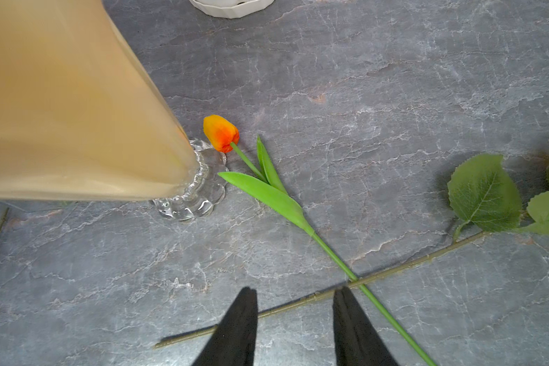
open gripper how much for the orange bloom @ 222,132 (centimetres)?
Width-wise, the orange bloom @ 222,132 comes in at 3.9 cm.
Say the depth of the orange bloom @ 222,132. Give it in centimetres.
Relative to the camera, the orange bloom @ 222,132 sits at a depth of 25.5 cm.
